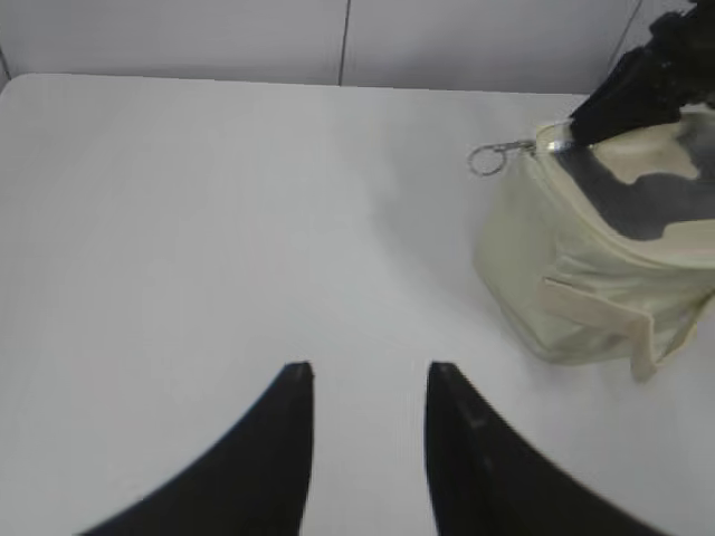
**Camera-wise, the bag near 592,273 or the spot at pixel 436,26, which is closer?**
the bag near 592,273

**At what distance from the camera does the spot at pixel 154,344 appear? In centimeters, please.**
roughly 40.2 cm

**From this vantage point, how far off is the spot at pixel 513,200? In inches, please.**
roughly 16.5 in

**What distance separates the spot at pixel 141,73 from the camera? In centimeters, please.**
roughly 63.4 cm

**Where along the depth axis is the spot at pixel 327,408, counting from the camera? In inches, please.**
roughly 15.1 in

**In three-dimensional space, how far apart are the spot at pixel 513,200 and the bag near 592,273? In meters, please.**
roughly 0.085 m

